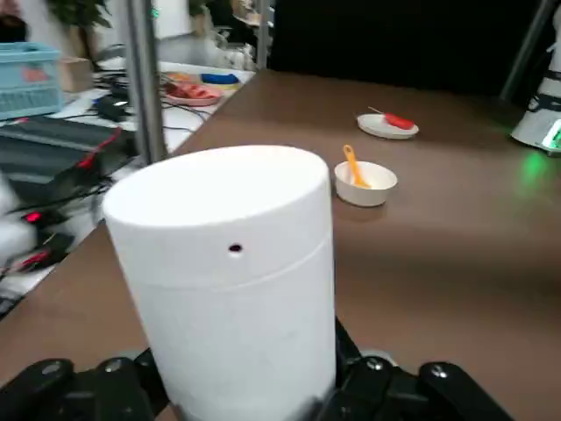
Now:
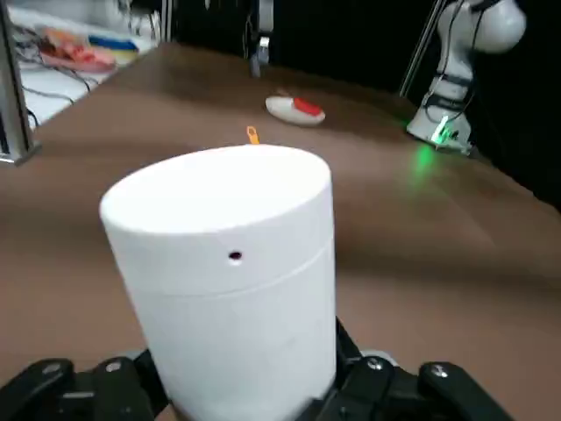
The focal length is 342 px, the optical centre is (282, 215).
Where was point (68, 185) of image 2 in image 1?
hidden
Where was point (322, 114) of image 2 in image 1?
[415, 127]
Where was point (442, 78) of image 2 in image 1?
[554, 78]
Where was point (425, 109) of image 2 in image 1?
[534, 113]
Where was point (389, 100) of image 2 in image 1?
[492, 107]
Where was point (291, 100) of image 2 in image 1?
[383, 115]
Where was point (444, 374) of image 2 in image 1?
on the gripper
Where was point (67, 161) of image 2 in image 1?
hidden
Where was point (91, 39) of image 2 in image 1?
[203, 77]
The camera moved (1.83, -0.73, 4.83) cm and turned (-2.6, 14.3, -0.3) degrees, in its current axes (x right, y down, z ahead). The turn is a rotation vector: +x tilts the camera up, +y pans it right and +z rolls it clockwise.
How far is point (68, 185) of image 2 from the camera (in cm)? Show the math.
Same point in image 1: hidden, so can't triangulate
Depth by eye ≈ 49.9 cm
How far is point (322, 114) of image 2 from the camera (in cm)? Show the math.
Same point in image 1: (415, 127)
Lens distortion: small
With the camera's turn undone = (415, 127) rotated by (2.6, -14.3, 0.3) degrees = (325, 117)
Parallax in x = 325 - 322 = 3 px, too small to triangulate
Depth by eye ≈ 103.6 cm
